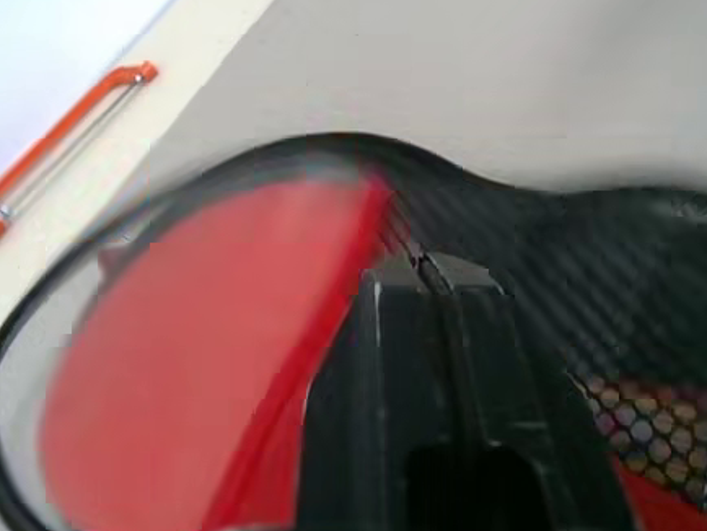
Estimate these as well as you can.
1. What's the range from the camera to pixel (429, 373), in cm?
6.6
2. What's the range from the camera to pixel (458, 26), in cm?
28.9
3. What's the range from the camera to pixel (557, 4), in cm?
26.1
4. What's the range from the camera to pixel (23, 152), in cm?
52.6
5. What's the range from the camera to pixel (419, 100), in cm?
27.0
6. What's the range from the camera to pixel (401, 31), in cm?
31.5
